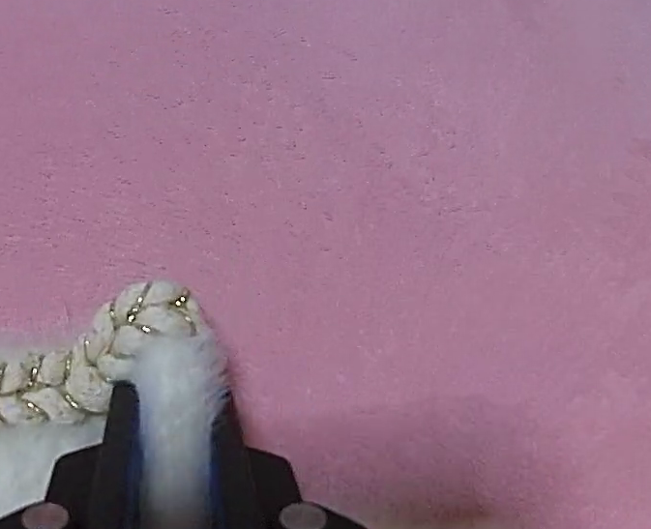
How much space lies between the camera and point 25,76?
163mm

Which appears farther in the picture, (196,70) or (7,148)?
(196,70)

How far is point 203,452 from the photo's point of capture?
0.323ft

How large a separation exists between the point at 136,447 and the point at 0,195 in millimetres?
87

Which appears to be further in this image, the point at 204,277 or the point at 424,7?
the point at 424,7

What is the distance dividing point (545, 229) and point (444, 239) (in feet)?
0.119

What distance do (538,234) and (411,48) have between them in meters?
0.084

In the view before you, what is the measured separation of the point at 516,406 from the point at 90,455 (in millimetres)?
98

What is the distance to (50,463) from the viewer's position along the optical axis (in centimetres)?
9.4

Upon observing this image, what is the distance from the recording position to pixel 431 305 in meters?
0.148

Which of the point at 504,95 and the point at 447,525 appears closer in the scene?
the point at 447,525

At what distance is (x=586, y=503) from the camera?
126 millimetres

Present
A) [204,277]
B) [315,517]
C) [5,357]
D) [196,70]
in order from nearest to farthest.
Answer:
[315,517], [5,357], [204,277], [196,70]

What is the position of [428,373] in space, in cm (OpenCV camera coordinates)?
(2.5, 2.5, 13.7)

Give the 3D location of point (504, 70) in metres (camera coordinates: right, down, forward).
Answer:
(0.072, -0.072, 0.213)

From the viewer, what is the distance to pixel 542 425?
0.136 meters

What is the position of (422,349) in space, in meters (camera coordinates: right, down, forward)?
(0.024, 0.020, 0.140)

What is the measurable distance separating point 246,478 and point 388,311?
6.8 cm

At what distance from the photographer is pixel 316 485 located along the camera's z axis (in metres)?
0.116

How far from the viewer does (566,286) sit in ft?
0.527

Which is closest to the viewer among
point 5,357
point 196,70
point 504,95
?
point 5,357

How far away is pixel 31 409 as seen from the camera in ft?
0.318

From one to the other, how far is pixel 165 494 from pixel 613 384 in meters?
0.119
